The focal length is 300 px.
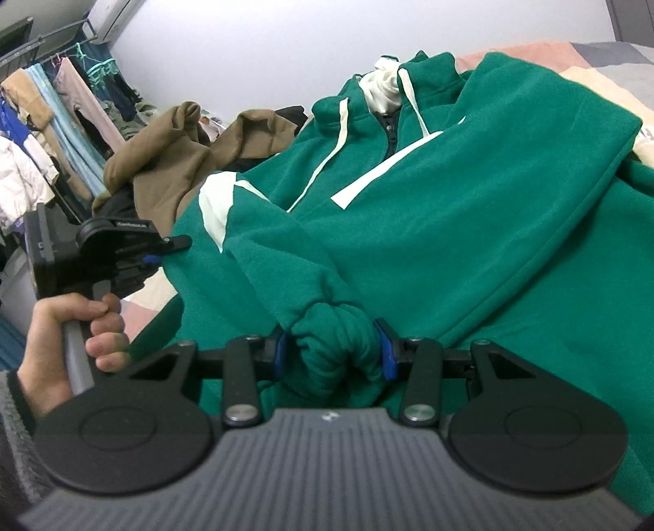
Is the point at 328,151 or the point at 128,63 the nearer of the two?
the point at 328,151

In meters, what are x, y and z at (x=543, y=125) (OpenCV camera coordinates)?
(0.162, -0.099, 0.176)

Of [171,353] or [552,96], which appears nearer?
[171,353]

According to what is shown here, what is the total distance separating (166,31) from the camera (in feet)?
4.755

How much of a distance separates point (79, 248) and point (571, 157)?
0.379 metres

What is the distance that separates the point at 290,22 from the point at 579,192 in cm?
181.6

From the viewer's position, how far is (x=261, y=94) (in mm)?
1739

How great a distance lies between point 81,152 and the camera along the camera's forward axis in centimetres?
123.8

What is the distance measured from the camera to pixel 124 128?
1.494m

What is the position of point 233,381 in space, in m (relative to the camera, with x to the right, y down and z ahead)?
(-0.025, 0.032, 0.071)

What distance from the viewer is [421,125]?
331mm

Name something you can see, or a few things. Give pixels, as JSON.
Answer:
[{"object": "green hoodie", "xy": [470, 212]}]

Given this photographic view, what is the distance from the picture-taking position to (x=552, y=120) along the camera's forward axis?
172 mm

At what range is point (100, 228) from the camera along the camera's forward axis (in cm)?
19.9

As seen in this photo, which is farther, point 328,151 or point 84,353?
point 328,151

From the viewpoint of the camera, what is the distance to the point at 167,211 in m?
0.541

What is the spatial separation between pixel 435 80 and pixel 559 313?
14.33 inches

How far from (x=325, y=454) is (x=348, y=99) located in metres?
0.460
